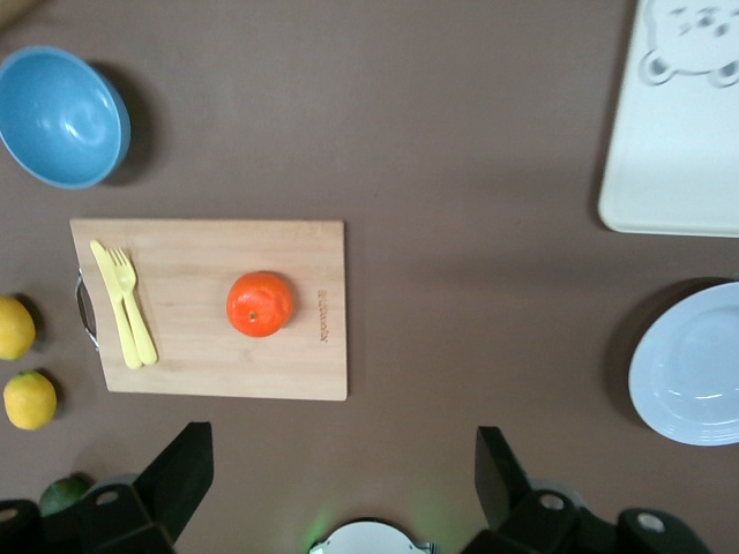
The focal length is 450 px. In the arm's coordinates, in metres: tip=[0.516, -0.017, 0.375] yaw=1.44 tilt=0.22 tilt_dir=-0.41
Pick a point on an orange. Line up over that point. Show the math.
Orange: pixel (260, 297)
Going straight down, the gripper lands at: (383, 239)
Error right in the picture ≈ -0.134 m
Error up in the picture ≈ -0.052 m
Picture right, in the arm's axes = (cos(yaw), sin(yaw)) = (cos(1.44), sin(1.44)) = (0.130, 0.991)
Picture up, in the arm's axes = (-sin(yaw), cos(yaw)) = (-0.991, 0.130)
Move = error right * picture right + error up * picture up = -0.134 * (0.130, 0.991) + (-0.052) * (-0.991, 0.130) = (0.034, -0.140) m
Target = tip + move = (0.516, -0.017) + (0.034, -0.140) = (0.550, -0.157) m
Length of the move = sqrt(0.034^2 + (-0.140)^2) = 0.144 m
Already lined up (within 0.02 m)? 0.144 >= 0.02, so no
